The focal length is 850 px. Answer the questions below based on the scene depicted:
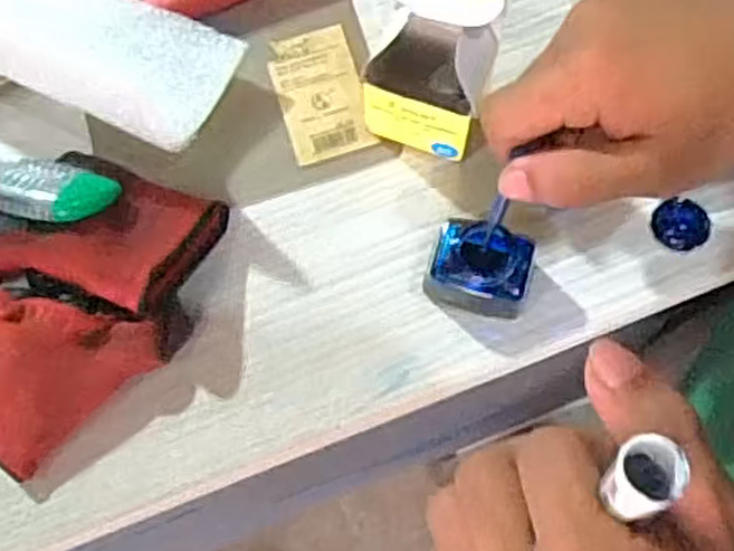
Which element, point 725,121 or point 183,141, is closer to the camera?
point 725,121

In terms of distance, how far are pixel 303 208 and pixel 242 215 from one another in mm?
31

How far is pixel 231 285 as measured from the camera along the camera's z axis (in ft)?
1.397

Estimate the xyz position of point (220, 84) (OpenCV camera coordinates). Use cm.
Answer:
(-7.5, -9.8, 43.2)

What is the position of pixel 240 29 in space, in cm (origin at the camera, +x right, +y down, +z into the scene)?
(-7.0, -13.6, 46.5)

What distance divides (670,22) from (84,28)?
0.295 m

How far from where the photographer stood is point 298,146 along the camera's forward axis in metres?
0.443

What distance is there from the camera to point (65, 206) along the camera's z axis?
1.330 feet

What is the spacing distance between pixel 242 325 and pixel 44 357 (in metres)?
0.093

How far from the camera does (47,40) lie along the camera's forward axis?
43.8 cm

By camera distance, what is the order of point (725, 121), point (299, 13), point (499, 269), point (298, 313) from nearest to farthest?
point (725, 121) → point (499, 269) → point (298, 313) → point (299, 13)

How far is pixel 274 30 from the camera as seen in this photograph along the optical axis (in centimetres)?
46.1

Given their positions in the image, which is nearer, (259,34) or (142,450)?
(142,450)

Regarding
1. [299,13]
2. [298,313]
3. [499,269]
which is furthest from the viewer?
[299,13]

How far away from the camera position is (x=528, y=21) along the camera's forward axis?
45.9cm

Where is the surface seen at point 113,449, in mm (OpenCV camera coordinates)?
(-121, 83, 405)

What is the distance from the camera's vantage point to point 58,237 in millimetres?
408

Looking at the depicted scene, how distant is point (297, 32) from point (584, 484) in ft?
1.017

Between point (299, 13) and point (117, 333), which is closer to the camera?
point (117, 333)

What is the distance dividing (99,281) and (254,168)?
100 millimetres

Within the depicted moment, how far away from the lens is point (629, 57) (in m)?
0.294

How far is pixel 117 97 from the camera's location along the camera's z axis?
1.405ft

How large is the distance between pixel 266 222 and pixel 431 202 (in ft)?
0.280
